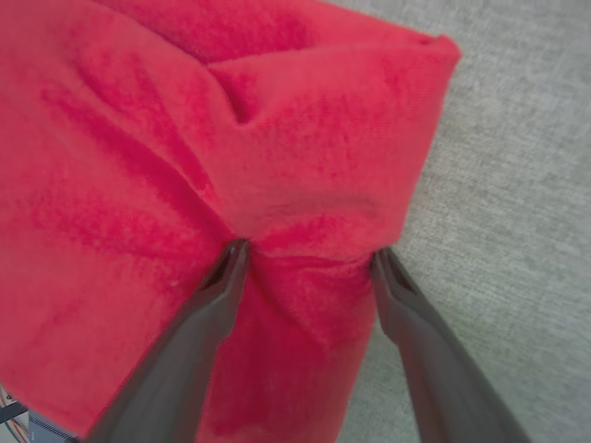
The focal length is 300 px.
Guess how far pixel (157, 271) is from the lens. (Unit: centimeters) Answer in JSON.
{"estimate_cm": 10.8}
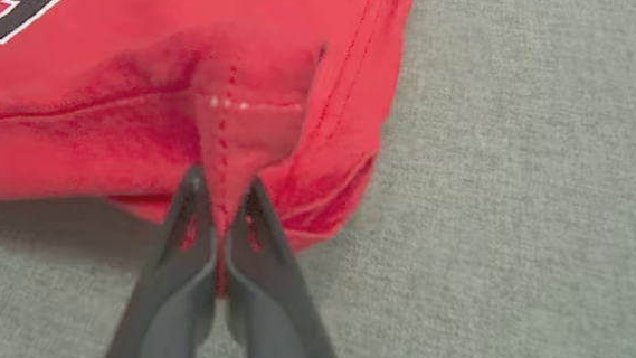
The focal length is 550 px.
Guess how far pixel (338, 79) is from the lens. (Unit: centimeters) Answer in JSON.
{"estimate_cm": 18.4}
